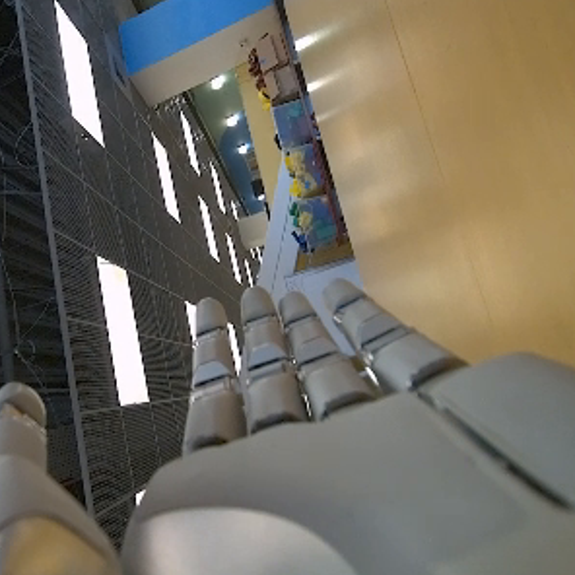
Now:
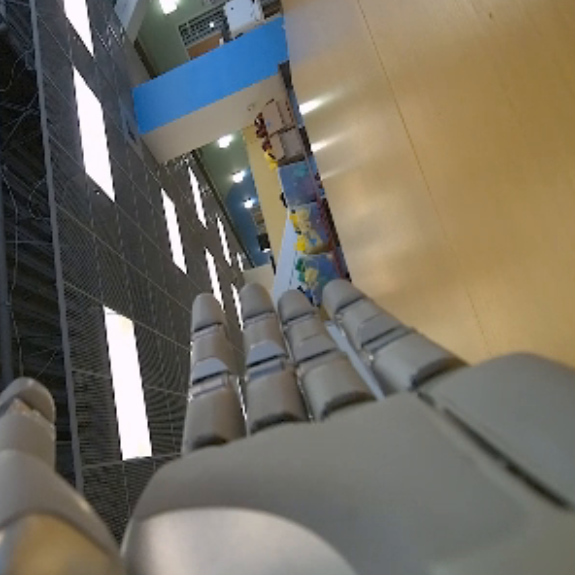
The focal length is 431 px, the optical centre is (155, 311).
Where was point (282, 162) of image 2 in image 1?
[276, 101]
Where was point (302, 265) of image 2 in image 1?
[296, 209]
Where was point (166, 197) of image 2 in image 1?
[157, 142]
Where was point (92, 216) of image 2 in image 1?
[82, 164]
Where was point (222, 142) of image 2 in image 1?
[215, 83]
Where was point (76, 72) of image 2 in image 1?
[59, 7]
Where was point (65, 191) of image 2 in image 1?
[51, 137]
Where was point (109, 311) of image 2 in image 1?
[102, 261]
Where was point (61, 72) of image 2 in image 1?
[42, 7]
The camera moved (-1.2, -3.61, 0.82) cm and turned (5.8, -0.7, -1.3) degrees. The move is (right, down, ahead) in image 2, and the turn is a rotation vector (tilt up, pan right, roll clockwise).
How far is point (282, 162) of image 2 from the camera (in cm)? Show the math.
Same point in image 1: (276, 101)
Lens distortion: small, but non-square pixels can throw off triangulation
Estimated depth ≈ 550.6 cm
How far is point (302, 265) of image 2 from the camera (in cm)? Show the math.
Same point in image 1: (296, 209)
Lens distortion: small, but non-square pixels can throw off triangulation
Estimated depth ≈ 492.7 cm
